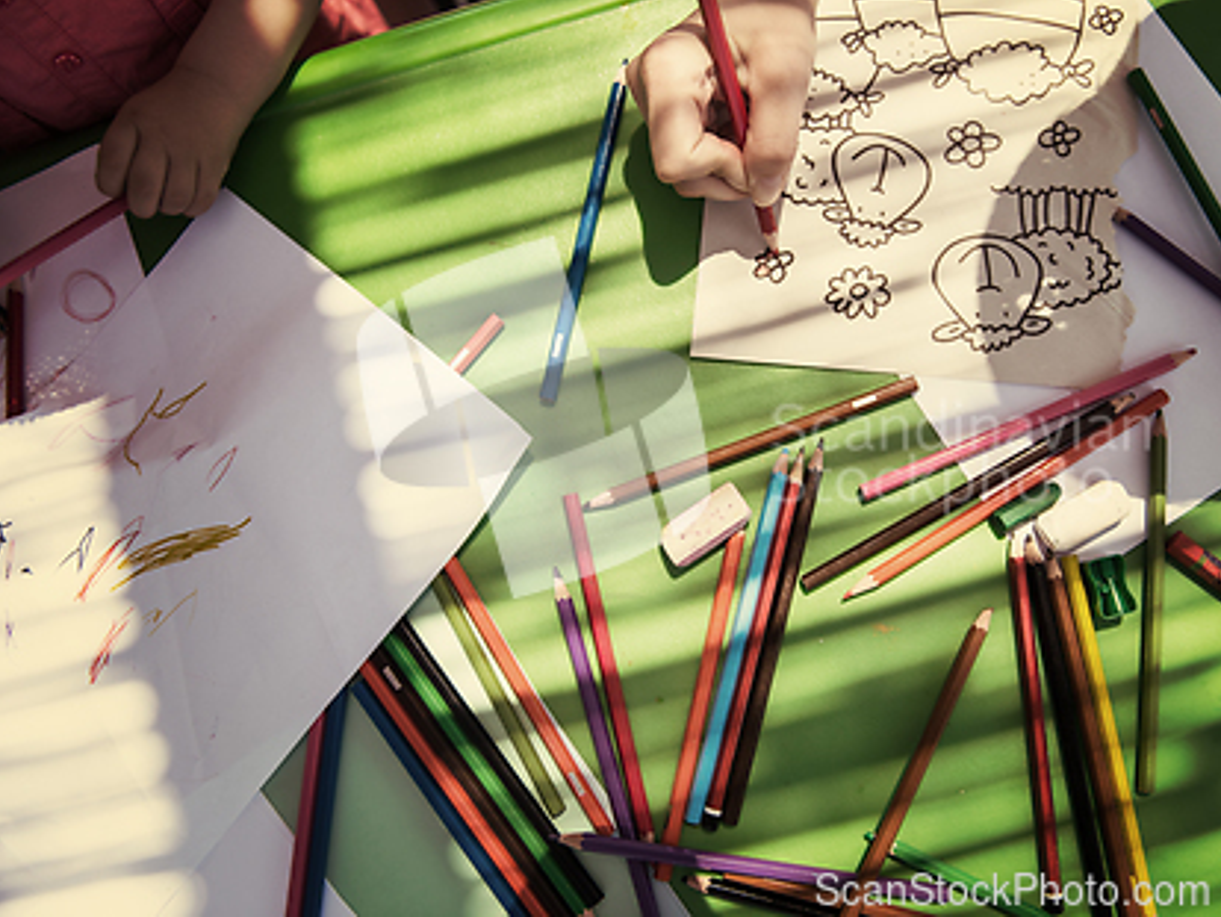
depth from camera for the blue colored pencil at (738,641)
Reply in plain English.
The range from the camera to the blue colored pencil at (738,641) is 37.5 centimetres.
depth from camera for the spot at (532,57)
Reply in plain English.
The range from the camera to the spot at (532,57) is 42.2 centimetres.
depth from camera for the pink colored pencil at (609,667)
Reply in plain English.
The range from the camera to the pink colored pencil at (609,667) is 37.7 centimetres.
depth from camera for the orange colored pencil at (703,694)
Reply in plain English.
The range from the camera to the orange colored pencil at (703,694) is 37.2 centimetres.
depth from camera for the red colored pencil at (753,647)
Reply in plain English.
The range from the camera to the red colored pencil at (753,647) is 37.3 centimetres.
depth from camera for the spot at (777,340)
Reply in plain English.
The range from the camera to the spot at (777,340) is 39.4 centimetres.
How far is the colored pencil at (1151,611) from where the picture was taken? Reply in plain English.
Along the camera's viewing axis, the colored pencil at (1151,611) is 36.9 centimetres out.
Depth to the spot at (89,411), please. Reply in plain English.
The depth of the spot at (89,411) is 41.2 centimetres.
